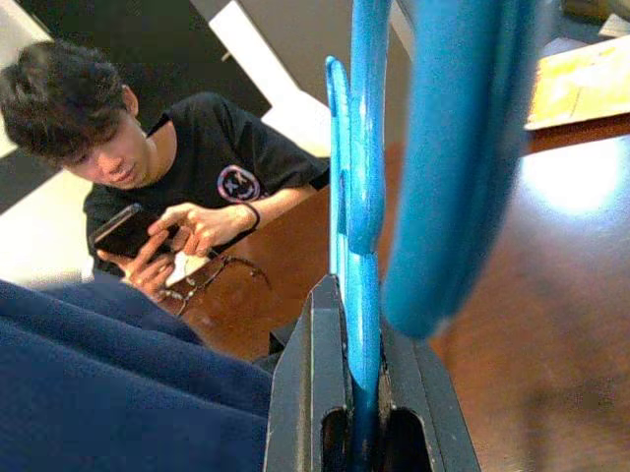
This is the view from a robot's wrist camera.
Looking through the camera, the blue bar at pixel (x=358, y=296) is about 7 cm away.
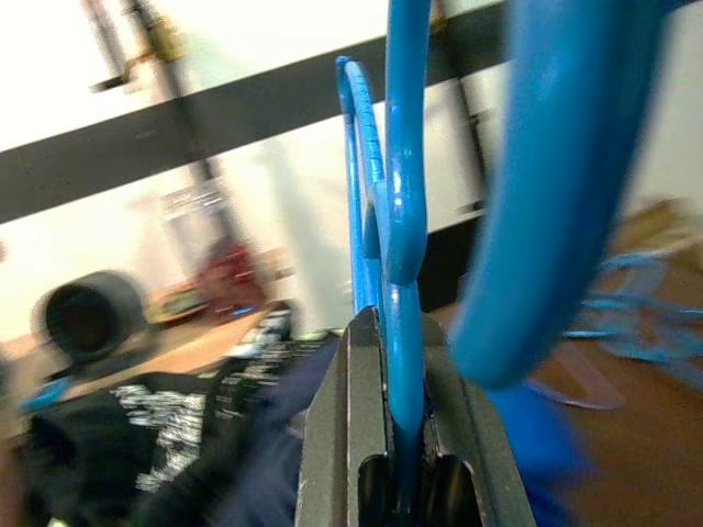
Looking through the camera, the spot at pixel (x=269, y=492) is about 23 cm away.
